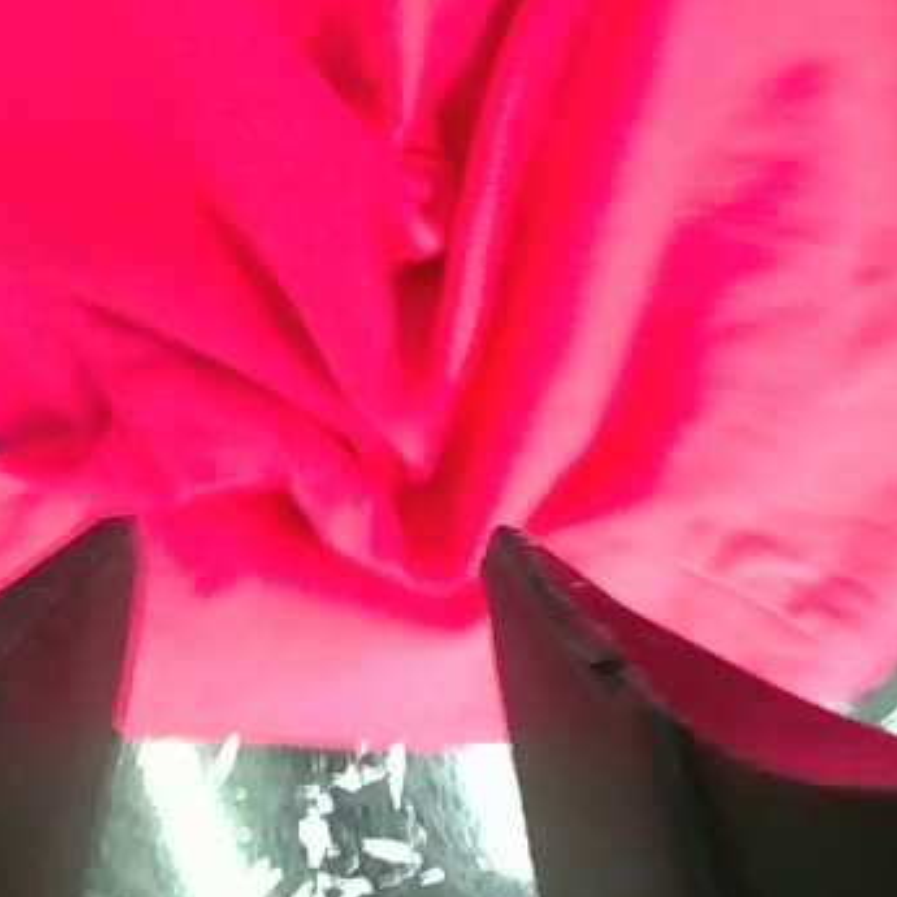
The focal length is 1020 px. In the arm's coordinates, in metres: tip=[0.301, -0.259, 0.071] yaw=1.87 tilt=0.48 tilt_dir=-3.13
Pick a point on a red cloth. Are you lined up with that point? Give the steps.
Red cloth: at (362, 178)
Where the gripper would land: (294, 491)
Error right in the image ≈ 0.009 m
Error up in the image ≈ 0.052 m
Image right, in the arm's axes = (cos(yaw), sin(yaw)) = (cos(1.87), sin(1.87)) = (-0.295, 0.956)
Image up, in the arm's axes = (-sin(yaw), cos(yaw)) = (-0.956, -0.295)
Move = error right × image right + error up × image up = 0.009 × (-0.295, 0.956) + 0.052 × (-0.956, -0.295) = (-0.052, -0.007) m
Goal = tip + move = (0.301, -0.259) + (-0.052, -0.007) = (0.249, -0.266) m
Distance to move = √((-0.052)² + (-0.007)²) = 0.052 m
Lined up (within 0.02 m)? 0.052 ≥ 0.02, so no
